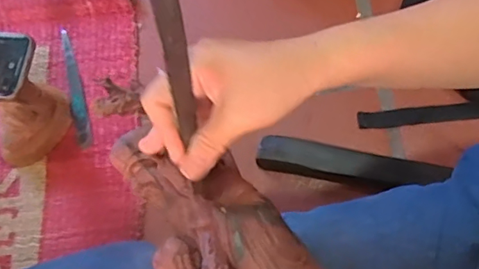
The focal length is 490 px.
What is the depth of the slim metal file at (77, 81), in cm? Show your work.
Endpoints: (66, 30), (85, 148)
Actual size ~ 17.5 cm
Size in pixels = sqrt((85 - 66)**2 + (148 - 30)**2) = 120 px
Distance = focal length * actual size / size in pixels = 490 * 17.5 / 120 = 71.5 cm
